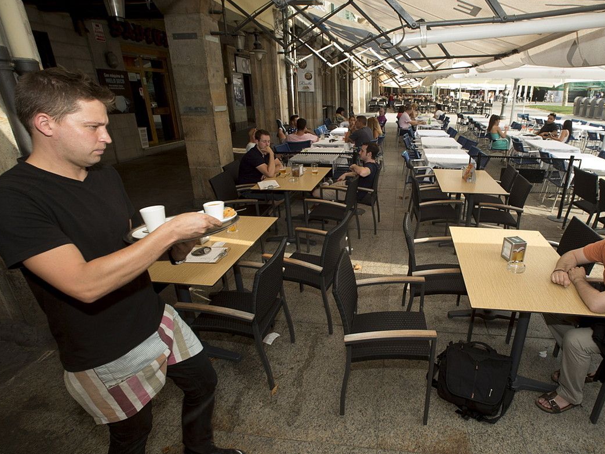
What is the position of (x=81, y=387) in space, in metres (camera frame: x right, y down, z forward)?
(-0.90, 0.67, 1.55)

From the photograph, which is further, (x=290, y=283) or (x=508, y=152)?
(x=508, y=152)

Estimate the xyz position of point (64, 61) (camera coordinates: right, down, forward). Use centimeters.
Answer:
(-588, -413, 958)

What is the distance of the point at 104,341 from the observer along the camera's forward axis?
1499mm

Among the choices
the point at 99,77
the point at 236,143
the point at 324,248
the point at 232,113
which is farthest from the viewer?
the point at 232,113

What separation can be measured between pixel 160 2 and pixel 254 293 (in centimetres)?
577

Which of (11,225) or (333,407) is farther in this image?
(333,407)

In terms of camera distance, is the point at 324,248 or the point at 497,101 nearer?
the point at 324,248

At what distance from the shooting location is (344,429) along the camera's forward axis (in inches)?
91.3

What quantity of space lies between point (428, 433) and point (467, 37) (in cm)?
393

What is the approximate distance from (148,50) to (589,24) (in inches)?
527

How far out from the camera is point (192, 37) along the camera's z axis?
19.8 feet

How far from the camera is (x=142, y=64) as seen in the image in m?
12.8

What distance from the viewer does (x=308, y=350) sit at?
3062mm

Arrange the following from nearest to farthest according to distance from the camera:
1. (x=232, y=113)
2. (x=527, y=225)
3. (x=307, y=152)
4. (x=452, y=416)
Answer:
(x=452, y=416), (x=527, y=225), (x=307, y=152), (x=232, y=113)

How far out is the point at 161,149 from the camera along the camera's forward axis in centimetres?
1330

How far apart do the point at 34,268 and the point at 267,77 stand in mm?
11202

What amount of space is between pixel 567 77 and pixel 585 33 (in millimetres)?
10412

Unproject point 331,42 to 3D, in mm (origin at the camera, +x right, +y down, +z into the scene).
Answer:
(927, -5595, 10663)

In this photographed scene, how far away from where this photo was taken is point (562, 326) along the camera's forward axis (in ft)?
8.03

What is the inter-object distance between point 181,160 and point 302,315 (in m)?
9.00

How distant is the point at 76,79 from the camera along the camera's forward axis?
1.35 m

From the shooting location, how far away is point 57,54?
370 inches
